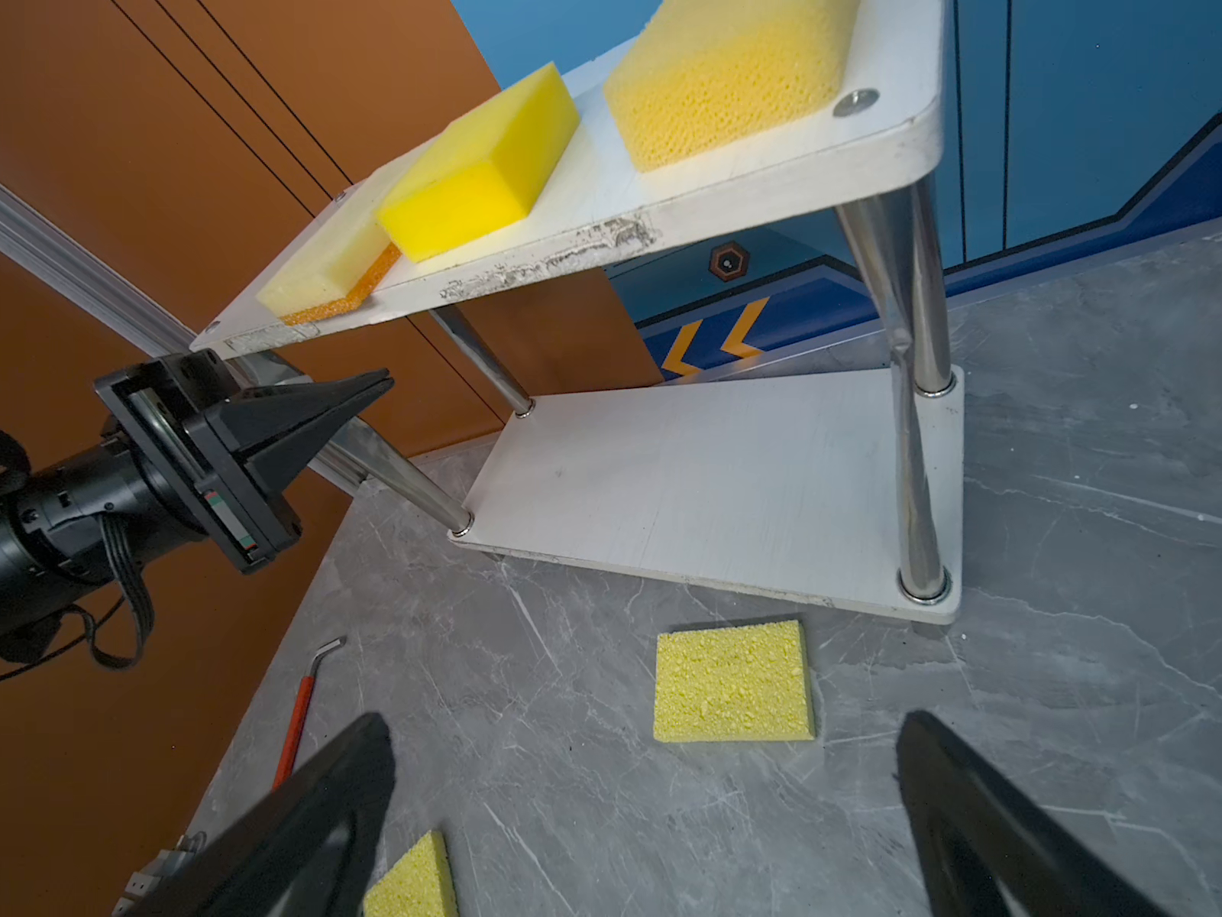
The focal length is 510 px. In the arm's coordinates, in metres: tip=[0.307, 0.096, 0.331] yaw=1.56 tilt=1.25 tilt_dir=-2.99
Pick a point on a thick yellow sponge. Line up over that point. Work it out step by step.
Thick yellow sponge: pixel (728, 673)
Where the gripper would land: (890, 896)
Offset right in the image ≈ -0.080 m
Offset up in the image ≈ 0.130 m
Image right, in the arm's axes = (cos(yaw), sin(yaw)) = (cos(1.56), sin(1.56)) = (0.011, 1.000)
Image up, in the arm's axes = (-sin(yaw), cos(yaw)) = (-1.000, 0.011)
Move = offset right · image right + offset up · image up = -0.080 · (0.011, 1.000) + 0.130 · (-1.000, 0.011) = (-0.131, -0.079) m
New position = tip + move = (0.307, 0.096) + (-0.131, -0.079) = (0.176, 0.017) m
Length of the move = √((-0.131)² + (-0.079)²) = 0.153 m
Lined up to begin with (within 0.02 m)? 0.153 ≥ 0.02, so no
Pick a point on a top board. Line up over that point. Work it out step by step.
Top board: pixel (606, 215)
Where the gripper would land: (890, 896)
Offset right in the image ≈ 0.000 m
Offset up in the image ≈ 0.142 m
Image right, in the arm's axes = (cos(yaw), sin(yaw)) = (cos(1.56), sin(1.56)) = (0.011, 1.000)
Image up, in the arm's axes = (-sin(yaw), cos(yaw)) = (-1.000, 0.011)
Move = offset right · image right + offset up · image up = 0.000 · (0.011, 1.000) + 0.142 · (-1.000, 0.011) = (-0.142, 0.002) m
New position = tip + move = (0.307, 0.096) + (-0.142, 0.002) = (0.165, 0.098) m
Length of the move = √((-0.142)² + 0.002²) = 0.142 m
Lined up to begin with (within 0.02 m)? 0.142 ≥ 0.02, so no
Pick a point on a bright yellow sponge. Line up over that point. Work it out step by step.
Bright yellow sponge: pixel (469, 189)
Where the gripper would land: (890, 896)
Offset right in the image ≈ -0.053 m
Offset up in the image ≈ 0.179 m
Image right, in the arm's axes = (cos(yaw), sin(yaw)) = (cos(1.56), sin(1.56)) = (0.011, 1.000)
Image up, in the arm's axes = (-sin(yaw), cos(yaw)) = (-1.000, 0.011)
Move = offset right · image right + offset up · image up = -0.053 · (0.011, 1.000) + 0.179 · (-1.000, 0.011) = (-0.180, -0.051) m
New position = tip + move = (0.307, 0.096) + (-0.180, -0.051) = (0.127, 0.045) m
Length of the move = √((-0.180)² + (-0.051)²) = 0.187 m
Lined up to begin with (within 0.02 m)? 0.187 ≥ 0.02, so no
